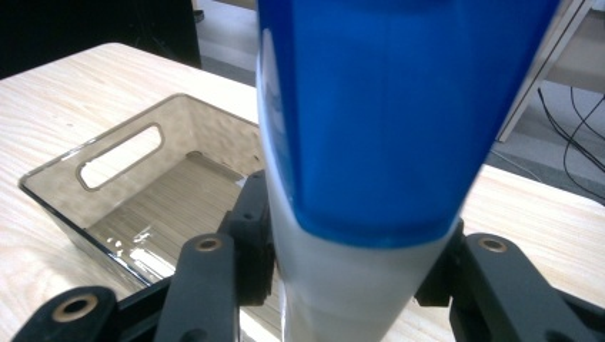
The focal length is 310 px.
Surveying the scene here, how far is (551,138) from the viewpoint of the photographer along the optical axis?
1634mm

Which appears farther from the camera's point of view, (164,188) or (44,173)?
(164,188)

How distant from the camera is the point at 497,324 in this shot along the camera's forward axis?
0.05 m

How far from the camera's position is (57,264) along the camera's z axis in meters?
0.26

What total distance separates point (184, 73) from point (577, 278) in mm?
555

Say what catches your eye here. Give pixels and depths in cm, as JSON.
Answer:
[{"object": "bin", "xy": [129, 171], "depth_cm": 29.8}]

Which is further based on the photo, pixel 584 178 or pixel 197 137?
pixel 584 178

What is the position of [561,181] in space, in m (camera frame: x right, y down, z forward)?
(1.190, 0.050, 1.410)

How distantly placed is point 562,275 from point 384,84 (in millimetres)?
336

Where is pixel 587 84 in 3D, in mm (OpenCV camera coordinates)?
(1189, -359, 1286)

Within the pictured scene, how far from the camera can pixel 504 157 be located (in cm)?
151.5

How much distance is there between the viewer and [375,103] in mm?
43

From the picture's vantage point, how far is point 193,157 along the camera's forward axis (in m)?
0.36

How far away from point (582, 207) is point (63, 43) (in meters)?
1.40

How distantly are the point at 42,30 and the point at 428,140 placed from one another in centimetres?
132.7

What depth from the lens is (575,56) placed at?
1251mm

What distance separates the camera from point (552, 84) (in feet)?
6.72

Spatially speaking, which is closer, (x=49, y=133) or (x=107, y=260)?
(x=107, y=260)
